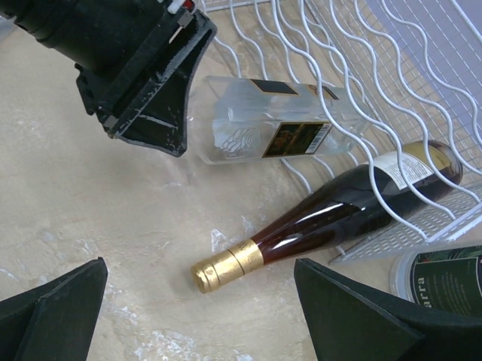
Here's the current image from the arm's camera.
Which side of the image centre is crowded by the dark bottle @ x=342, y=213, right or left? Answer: right
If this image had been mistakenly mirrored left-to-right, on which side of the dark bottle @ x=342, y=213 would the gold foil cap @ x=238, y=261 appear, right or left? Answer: right
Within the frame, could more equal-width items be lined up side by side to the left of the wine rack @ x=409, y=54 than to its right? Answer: yes
